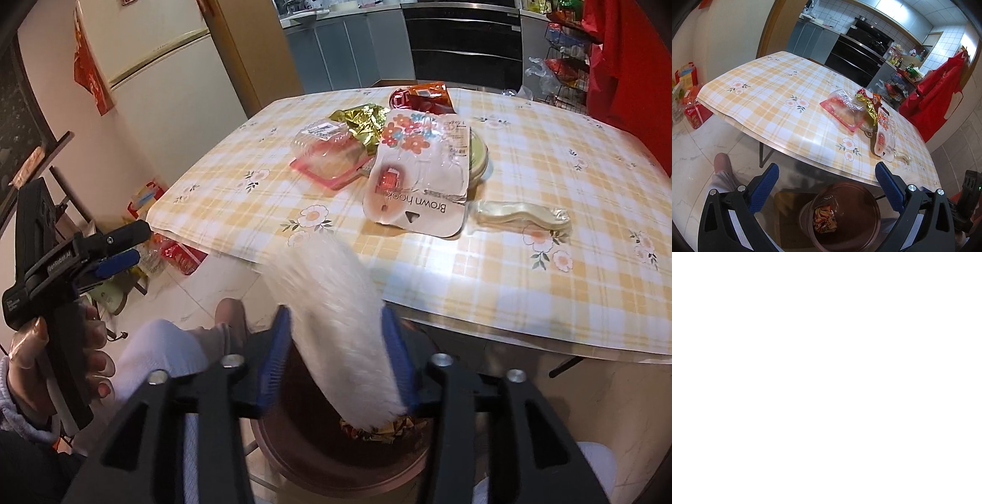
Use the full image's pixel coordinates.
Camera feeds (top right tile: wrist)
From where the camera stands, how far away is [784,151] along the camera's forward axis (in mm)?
225

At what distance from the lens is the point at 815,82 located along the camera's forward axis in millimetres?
456

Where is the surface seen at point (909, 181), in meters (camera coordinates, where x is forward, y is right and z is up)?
(0.322, 0.302, -0.192)

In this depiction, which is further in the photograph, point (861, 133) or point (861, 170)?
point (861, 133)

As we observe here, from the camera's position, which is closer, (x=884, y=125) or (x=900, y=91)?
(x=884, y=125)

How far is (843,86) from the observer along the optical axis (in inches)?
22.31

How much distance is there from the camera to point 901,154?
394 mm

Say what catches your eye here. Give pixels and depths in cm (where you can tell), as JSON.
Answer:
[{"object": "yellow plaid flowered cloth", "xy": [772, 93], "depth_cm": 30.5}, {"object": "wire rack", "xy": [898, 89]}, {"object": "pink clear plastic box", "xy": [844, 110]}, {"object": "red cloth", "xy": [939, 91]}, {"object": "brown round bin", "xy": [846, 217], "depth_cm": 41.9}]

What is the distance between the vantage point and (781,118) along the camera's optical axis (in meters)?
0.265

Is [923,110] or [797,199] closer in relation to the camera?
[797,199]

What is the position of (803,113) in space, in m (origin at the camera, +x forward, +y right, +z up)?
(0.307, -0.060, 0.039)

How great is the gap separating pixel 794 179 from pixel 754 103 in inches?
21.80

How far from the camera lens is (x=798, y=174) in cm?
69.8

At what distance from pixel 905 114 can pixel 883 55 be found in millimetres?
1667

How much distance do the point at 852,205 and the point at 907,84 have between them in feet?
5.425

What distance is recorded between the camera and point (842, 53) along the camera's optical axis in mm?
1817

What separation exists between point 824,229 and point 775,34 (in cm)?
130.7

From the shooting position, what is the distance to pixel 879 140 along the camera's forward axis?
0.324 m
